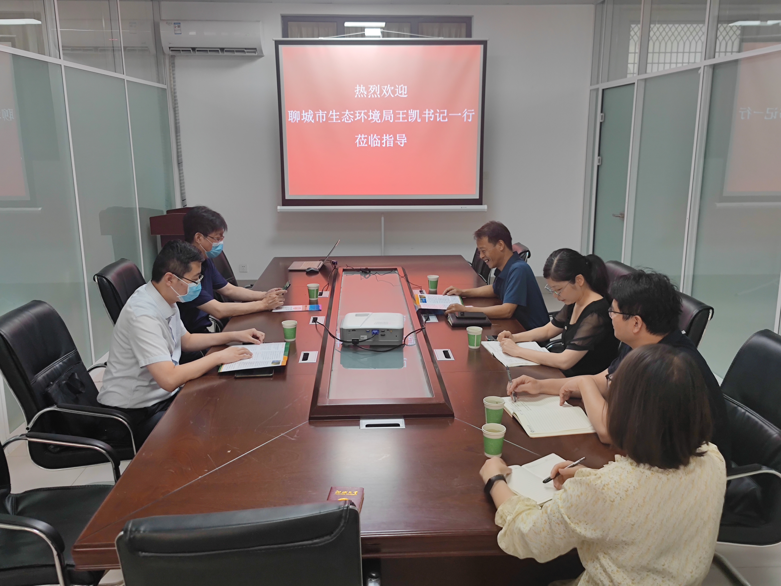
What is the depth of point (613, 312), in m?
2.80
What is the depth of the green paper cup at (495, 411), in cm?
282.0
